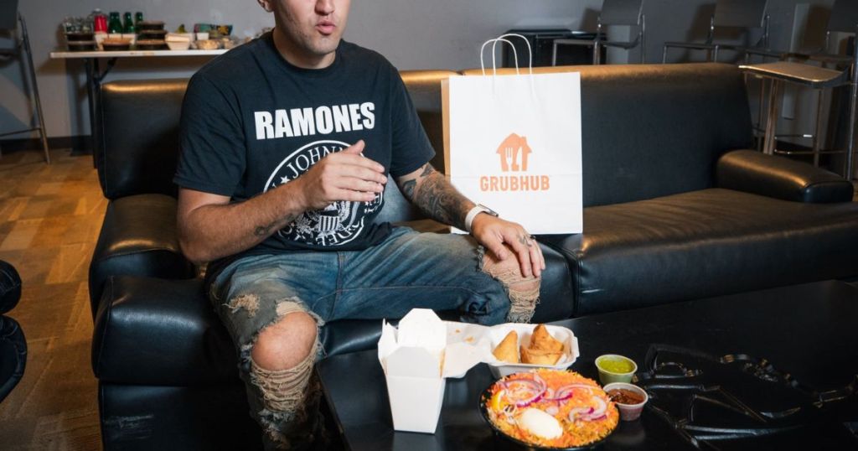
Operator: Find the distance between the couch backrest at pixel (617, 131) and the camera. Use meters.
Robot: 3.11 m.
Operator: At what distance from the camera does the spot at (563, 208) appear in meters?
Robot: 2.74 m.
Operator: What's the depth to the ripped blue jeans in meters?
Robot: 2.28 m.
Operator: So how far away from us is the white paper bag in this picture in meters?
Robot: 2.72 m.
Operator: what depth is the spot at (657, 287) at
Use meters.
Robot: 2.63 m.
